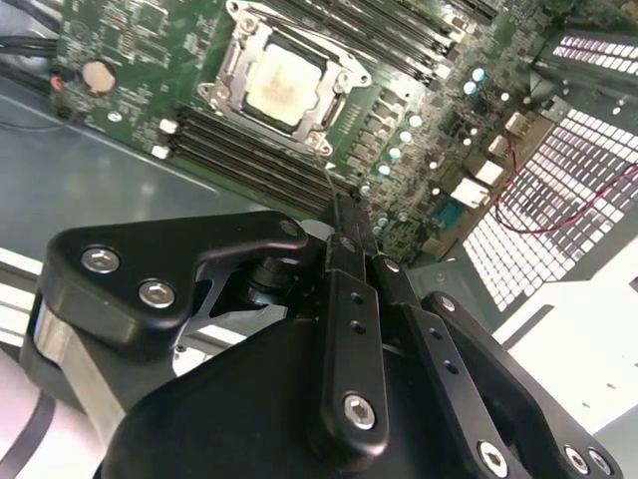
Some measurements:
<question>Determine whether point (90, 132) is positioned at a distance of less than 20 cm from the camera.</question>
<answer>no</answer>
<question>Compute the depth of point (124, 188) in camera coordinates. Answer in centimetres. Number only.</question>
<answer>25.9</answer>
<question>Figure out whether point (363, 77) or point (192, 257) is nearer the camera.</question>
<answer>point (192, 257)</answer>
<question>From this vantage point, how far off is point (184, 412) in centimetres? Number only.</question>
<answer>5.7</answer>
